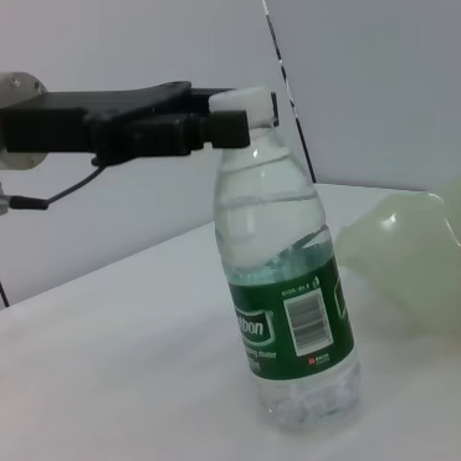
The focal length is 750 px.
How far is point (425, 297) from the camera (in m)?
0.474
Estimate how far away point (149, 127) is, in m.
0.359
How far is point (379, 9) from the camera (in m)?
0.788
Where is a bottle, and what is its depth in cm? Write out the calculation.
Pixel: (272, 234)
Opposite edges: (236, 91), (319, 420)
Span in the image = sqrt((319 - 236)^2 + (420 - 91)^2) = 339 px
Actual span ≈ 17.4 cm
Depth = focal length * actual span / span in the image = 750 * 17.4 / 339 = 38.5 cm
